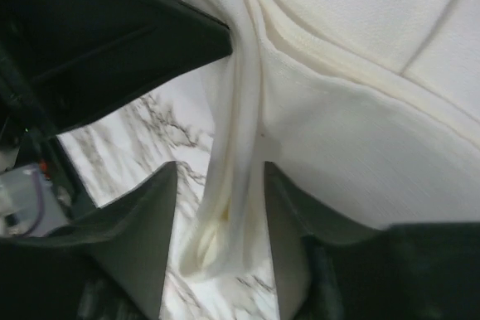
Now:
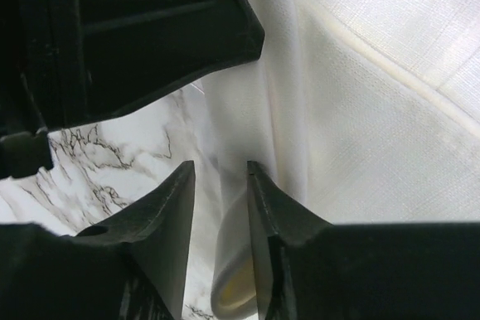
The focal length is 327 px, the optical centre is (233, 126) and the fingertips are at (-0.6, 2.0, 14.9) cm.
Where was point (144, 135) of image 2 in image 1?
[202, 118]
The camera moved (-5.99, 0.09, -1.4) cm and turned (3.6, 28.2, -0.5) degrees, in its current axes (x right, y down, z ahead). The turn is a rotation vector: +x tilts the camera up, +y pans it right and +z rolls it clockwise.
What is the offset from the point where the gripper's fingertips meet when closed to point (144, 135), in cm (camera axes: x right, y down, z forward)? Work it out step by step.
In image 1: (202, 118)
Lens distortion: small
Corrected for the turn = (202, 118) rotated by (-3.6, -28.2, 0.5) degrees = (15, 138)
Shift in x = 15 − 144 = -129 px
Pixels from centre = 15 − 233 = -218 px
Depth = (focal length × move right − pixels from centre × move ahead) ÷ shift = (327 × (-5.99) − (-218) × (-1.4)) ÷ (-129) = (-1958.73 − 305.2) ÷ (-129) = -2263.93 ÷ (-129) = 17.5 cm
Right of the camera = (x − centre x) × depth ÷ focal length = (144 − 233) × 17.5 ÷ 327 = -4.8 cm
Down from the camera = (y − centre y) × depth ÷ focal length = (135 − 126) × 17.5 ÷ 327 = 0.5 cm
Offset = (right, down, depth) − fingertips = (-4.8, 0.5, 17.5) − (-0.6, 2.0, 14.9) = (-4.2, -1.5, 2.6) cm
If I closed now, would that point be between the fingertips? no
